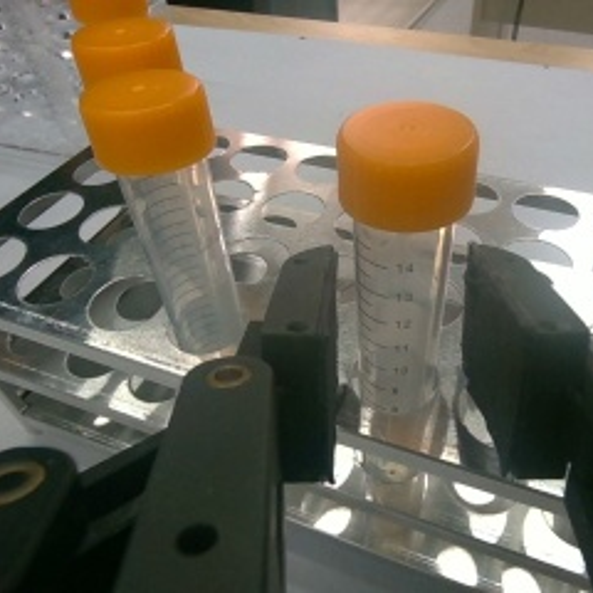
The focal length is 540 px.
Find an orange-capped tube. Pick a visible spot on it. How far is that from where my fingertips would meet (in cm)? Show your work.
Where the fingertips would meet: at (404, 337), depth ~ 11.2 cm
Orange-capped tube: at (122, 45), depth ~ 10.6 cm
Ahead = object depth - fingertip depth = 10.6 - 11.2 = -0.6 cm
Right of the fingertips ~ -5.7 cm
Down from the fingertips ~ -5.9 cm
Distance = sqrt(ahead**2 + right**2 + down**2) = sqrt((-0.6)**2 + (-5.7)**2 + (-5.9)**2) = 8.2 cm
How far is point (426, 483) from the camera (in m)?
0.128
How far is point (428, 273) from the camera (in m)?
0.085
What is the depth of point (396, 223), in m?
0.078
